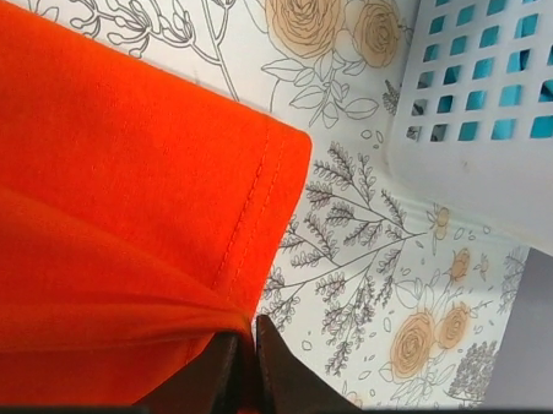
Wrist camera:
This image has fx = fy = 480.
- To move the orange cloth at [75, 212] farther from the frame's centre, would a left or right pan of the camera help?
= right
- If a printed copy of the photo were rotated by 180 degrees once, where would the orange cloth at [75, 212] be, right or left?
= right
- Which side of the image has the white plastic basket at [498, 44] in it, left or right?
= right
